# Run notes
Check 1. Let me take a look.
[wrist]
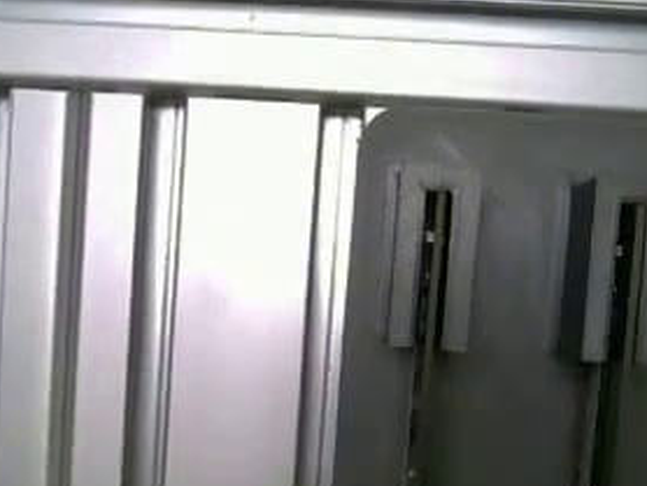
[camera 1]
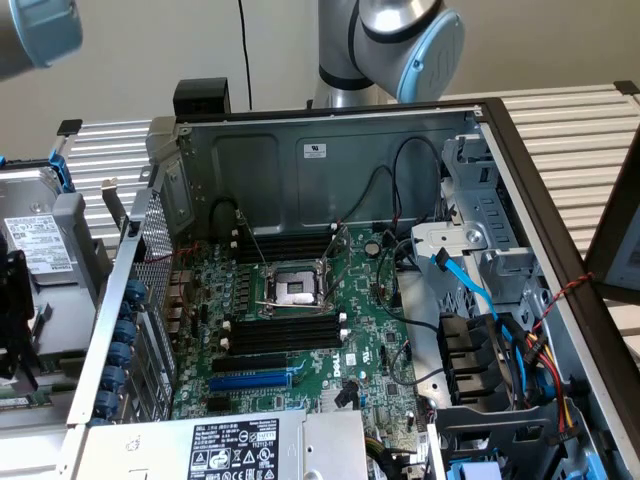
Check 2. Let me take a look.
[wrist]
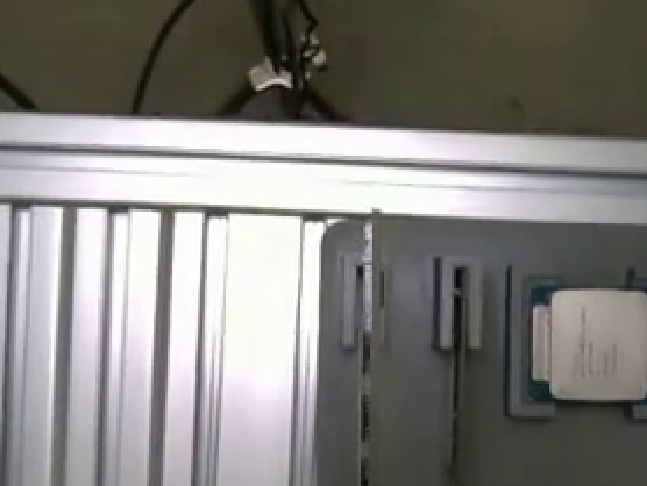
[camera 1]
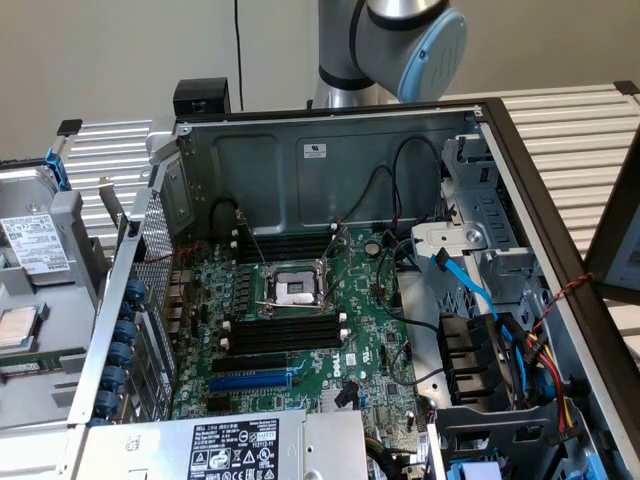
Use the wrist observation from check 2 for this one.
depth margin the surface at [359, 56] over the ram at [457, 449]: 88.7 centimetres
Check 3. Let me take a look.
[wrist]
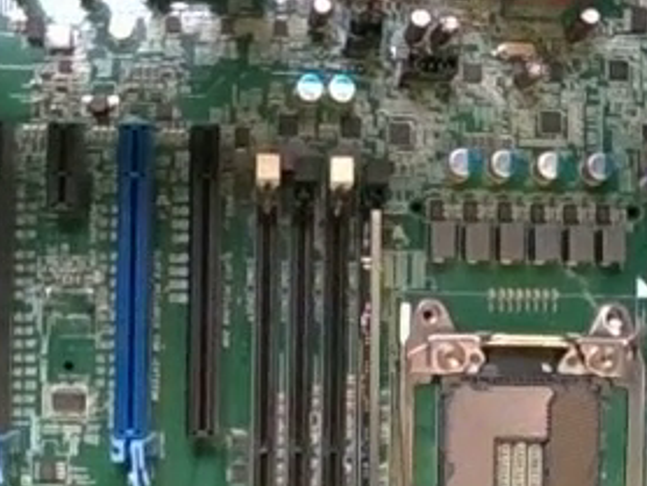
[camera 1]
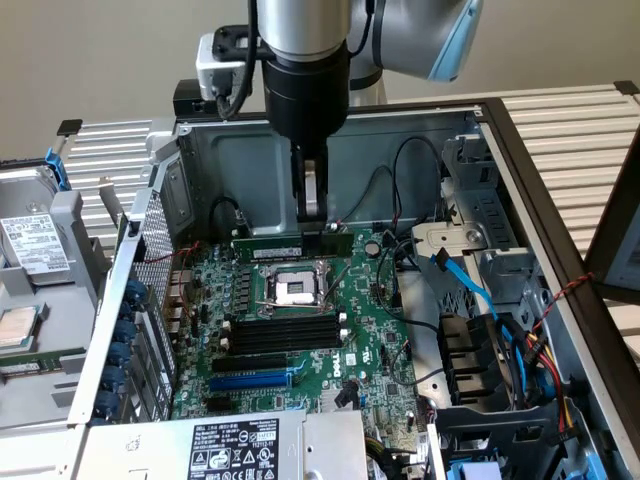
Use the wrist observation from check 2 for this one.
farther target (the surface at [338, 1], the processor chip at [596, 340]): the surface at [338, 1]
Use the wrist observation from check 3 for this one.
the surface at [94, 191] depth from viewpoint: 27.4 centimetres
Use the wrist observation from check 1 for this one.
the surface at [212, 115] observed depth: 20.7 centimetres
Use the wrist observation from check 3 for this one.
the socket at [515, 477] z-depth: 27.4 centimetres
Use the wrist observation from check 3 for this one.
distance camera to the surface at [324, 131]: 28.1 centimetres
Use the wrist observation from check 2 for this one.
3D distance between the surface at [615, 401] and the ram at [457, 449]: 6.2 centimetres
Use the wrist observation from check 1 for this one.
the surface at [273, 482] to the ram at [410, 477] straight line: 3.2 centimetres
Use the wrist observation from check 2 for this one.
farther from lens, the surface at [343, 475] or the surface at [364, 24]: the surface at [364, 24]
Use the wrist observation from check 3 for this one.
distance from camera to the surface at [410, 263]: 27.9 centimetres
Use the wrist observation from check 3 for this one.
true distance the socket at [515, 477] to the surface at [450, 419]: 2.7 centimetres
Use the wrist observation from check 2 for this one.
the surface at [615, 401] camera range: 34.2 centimetres
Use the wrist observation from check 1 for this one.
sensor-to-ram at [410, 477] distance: 18.9 centimetres
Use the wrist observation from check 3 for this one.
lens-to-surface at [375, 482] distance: 26.5 centimetres
